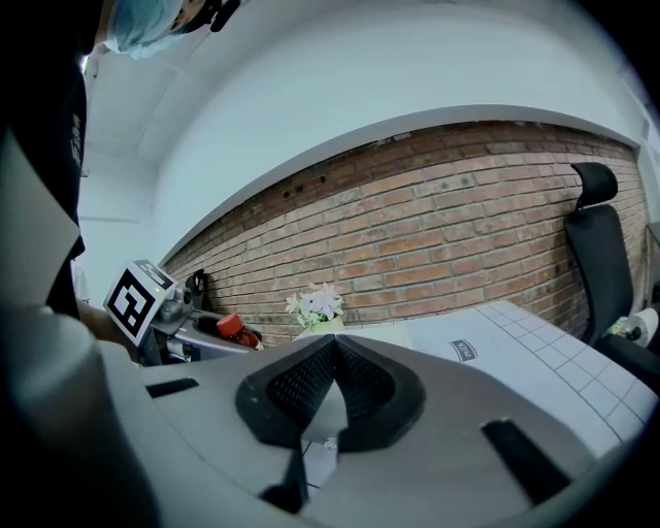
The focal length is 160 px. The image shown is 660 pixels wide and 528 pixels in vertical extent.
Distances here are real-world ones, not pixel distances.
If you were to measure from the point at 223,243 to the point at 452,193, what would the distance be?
4.115ft

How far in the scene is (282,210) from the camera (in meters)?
0.72

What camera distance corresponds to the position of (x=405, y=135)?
0.49 metres

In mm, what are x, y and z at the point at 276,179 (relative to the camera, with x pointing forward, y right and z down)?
(645, -257, -370)

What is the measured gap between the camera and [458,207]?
1.481 ft

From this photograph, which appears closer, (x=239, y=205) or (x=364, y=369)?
(x=364, y=369)

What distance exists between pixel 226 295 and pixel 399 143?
128.3cm

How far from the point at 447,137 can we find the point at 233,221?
1.17 metres

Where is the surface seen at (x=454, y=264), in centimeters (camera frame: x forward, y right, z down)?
(46.8, 42.6, 1.3)

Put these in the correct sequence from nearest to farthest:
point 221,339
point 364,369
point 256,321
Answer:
point 364,369 → point 221,339 → point 256,321

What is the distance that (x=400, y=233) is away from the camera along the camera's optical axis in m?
0.53

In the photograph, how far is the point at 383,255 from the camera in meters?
0.56

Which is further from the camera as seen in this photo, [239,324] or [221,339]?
[239,324]

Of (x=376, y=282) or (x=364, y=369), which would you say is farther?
(x=376, y=282)

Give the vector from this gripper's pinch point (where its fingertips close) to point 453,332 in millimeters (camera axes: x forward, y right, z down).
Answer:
(252, 351, 153)

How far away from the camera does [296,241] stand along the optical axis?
69.5 cm

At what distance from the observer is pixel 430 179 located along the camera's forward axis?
48.0 cm

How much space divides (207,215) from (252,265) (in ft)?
1.38

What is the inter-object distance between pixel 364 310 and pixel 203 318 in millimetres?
532

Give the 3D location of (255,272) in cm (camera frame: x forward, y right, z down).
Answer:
(80.4, -42.7, 6.6)

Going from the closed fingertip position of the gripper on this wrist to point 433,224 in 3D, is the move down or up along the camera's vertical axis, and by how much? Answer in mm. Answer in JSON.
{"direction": "up", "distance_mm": 182}

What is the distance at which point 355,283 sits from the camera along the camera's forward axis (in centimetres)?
60.5

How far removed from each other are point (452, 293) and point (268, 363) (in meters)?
0.62

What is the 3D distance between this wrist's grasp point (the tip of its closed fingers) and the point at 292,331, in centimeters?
72.2

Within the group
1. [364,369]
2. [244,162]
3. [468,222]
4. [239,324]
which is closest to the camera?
[364,369]

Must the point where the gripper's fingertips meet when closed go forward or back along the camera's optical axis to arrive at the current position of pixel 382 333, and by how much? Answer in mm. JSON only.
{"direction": "forward", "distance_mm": 239}

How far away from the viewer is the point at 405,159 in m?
0.50
